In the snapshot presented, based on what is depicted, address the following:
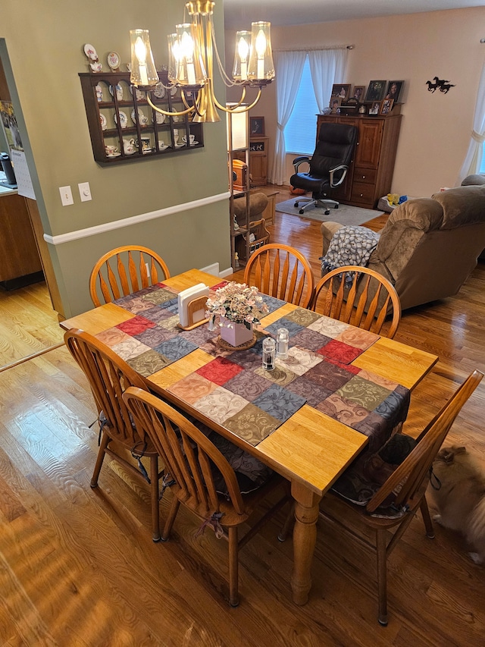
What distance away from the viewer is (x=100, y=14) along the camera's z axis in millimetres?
2682

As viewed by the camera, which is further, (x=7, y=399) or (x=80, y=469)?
(x=7, y=399)

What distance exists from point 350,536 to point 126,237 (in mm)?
2520

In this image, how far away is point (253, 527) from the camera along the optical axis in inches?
65.7

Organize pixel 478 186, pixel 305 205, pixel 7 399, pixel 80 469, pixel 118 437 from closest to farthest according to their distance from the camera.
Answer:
pixel 118 437
pixel 80 469
pixel 7 399
pixel 478 186
pixel 305 205

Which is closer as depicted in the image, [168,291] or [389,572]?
[389,572]

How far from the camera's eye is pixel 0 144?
4539mm

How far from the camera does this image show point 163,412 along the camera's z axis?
129cm

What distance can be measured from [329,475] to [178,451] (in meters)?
0.48

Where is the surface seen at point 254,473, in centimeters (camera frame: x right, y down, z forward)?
(4, 55, 160)

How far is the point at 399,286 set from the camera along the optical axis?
10.8ft

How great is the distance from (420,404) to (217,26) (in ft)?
10.1

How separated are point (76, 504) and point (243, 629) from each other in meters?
0.95

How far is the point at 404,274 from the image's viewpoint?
322 centimetres

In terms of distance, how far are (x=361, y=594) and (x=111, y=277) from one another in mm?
1906

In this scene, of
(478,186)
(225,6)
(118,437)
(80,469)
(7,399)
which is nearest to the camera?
(118,437)

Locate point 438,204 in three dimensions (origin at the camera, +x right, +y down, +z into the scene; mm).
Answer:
(1337, -812, 2980)

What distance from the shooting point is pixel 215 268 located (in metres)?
4.14

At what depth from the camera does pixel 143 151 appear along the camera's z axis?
311cm

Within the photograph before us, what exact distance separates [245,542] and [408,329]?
2.34 m

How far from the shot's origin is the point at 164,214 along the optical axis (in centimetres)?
349

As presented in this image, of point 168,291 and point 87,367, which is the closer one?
point 87,367

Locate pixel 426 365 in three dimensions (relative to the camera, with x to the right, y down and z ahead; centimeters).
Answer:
(73, 17, 175)
